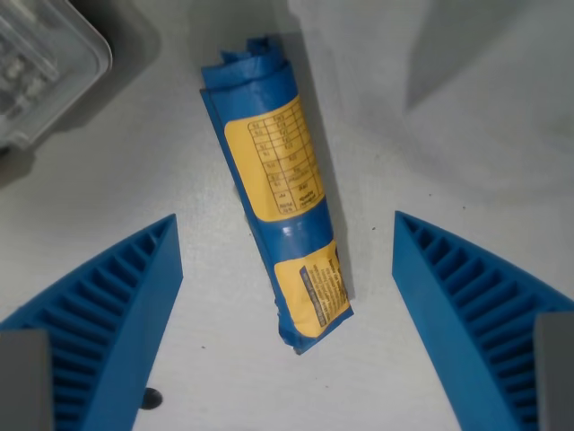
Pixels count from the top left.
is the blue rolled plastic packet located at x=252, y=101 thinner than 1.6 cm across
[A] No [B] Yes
[A]
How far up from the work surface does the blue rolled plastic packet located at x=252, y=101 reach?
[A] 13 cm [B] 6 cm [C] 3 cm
[C]
